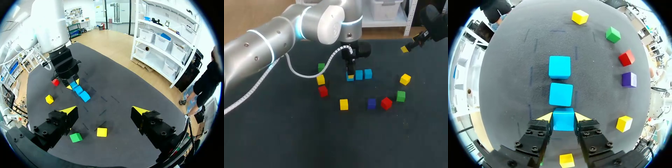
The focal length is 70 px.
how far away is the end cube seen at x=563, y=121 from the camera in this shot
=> Roughly 3.7 in.
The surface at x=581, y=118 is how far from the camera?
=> Roughly 3.2 in.
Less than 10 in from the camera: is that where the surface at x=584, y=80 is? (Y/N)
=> Y.
